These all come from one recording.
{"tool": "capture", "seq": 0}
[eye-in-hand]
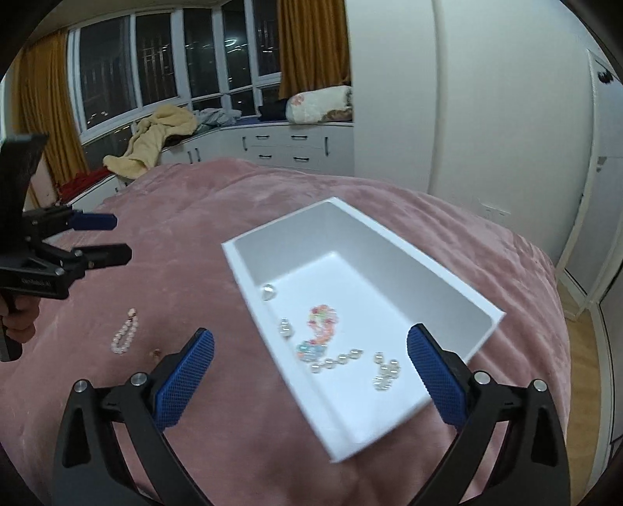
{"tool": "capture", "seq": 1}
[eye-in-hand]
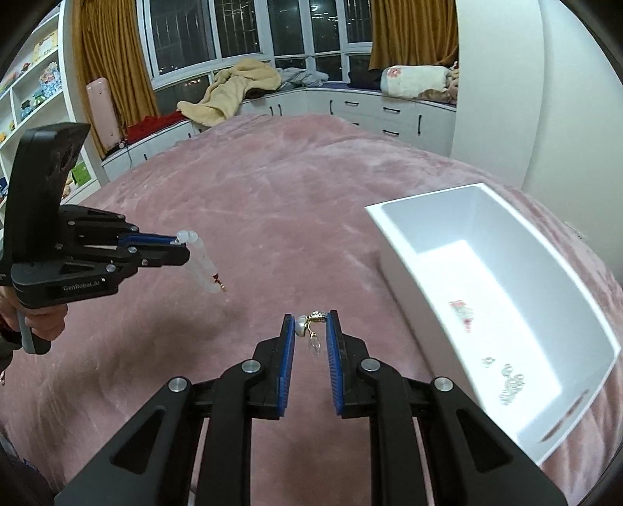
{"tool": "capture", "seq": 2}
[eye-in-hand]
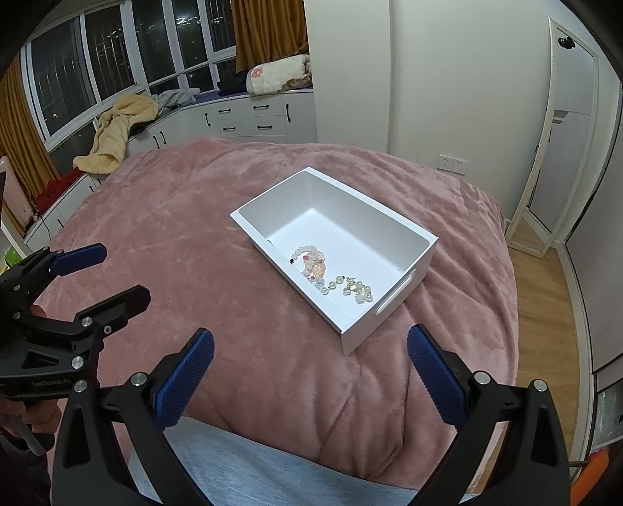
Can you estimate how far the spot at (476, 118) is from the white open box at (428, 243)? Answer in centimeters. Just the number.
107.5

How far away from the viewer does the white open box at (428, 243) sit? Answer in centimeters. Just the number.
29.7

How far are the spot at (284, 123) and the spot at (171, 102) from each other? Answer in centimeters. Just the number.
115.7

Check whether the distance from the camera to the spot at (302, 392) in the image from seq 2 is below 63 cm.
Yes.

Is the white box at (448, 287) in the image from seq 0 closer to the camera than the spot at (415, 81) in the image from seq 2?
Yes.

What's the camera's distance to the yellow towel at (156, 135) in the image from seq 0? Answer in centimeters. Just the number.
147.6

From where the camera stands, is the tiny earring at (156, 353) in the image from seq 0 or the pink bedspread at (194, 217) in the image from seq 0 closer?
tiny earring

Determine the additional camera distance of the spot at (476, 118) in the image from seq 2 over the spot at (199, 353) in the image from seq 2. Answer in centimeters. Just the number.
72.9

